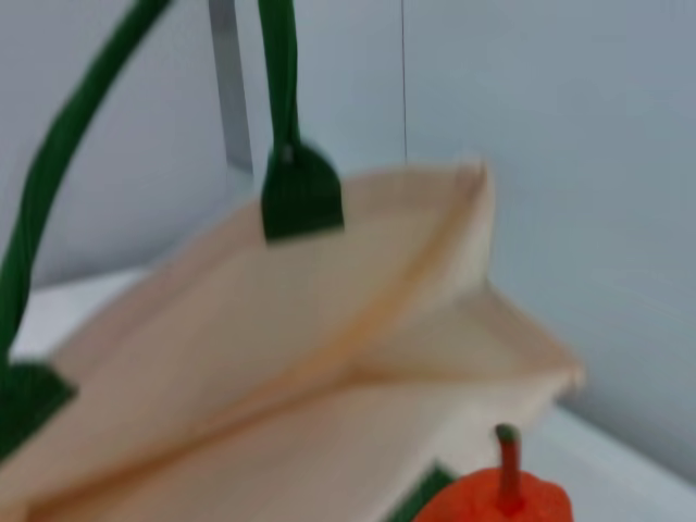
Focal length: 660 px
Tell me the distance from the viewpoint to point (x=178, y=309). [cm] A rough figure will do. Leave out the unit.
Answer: 31
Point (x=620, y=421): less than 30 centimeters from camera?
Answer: no
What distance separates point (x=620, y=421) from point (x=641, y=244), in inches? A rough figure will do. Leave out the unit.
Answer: 6
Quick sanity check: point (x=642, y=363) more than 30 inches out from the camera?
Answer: no
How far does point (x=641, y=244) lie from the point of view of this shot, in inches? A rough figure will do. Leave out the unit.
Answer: 18
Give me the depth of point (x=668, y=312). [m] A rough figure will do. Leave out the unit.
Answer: 0.46
